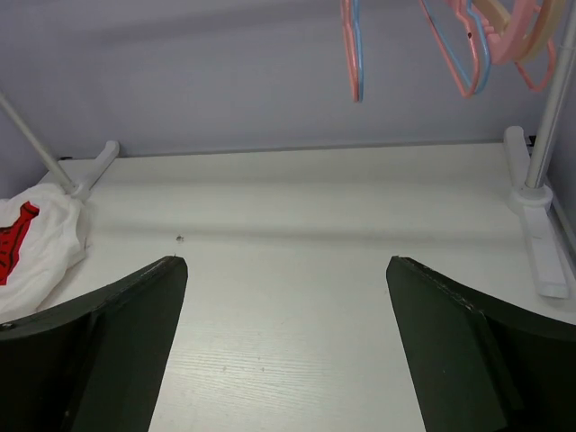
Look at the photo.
Query: Less than 60 inches between the lens and the surface at (296, 78)? Write 1 for yes and 0 for no.
Result: 1
Query: Please tell me the depth of the surface at (511, 310) as seen from the camera. Report lengths in inches.
Result: approximately 3.3 inches
Query: In this picture, how far from the camera is the surface at (17, 30)? Report lengths in inches.
Result: approximately 29.2 inches
Query: Say whether the surface at (499, 232) is located less than 50 inches from the camera that shot this. Write 1 for yes and 0 for no.
Result: 1
